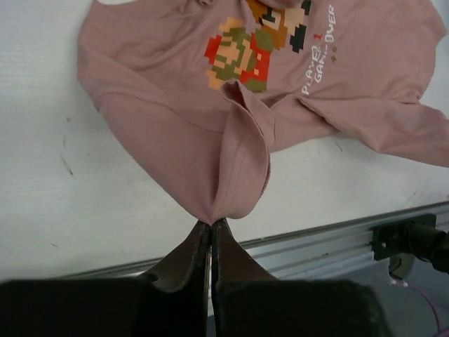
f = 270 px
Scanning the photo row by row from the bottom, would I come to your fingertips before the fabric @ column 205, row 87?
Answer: yes
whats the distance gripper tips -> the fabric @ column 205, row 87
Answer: 22 cm
